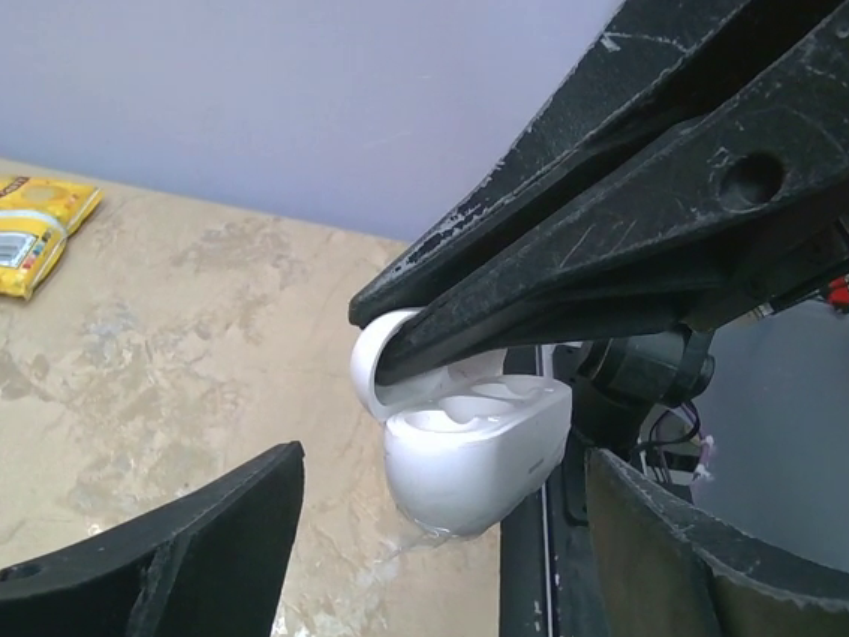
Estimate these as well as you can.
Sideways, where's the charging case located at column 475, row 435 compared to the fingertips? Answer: Right 0.3in
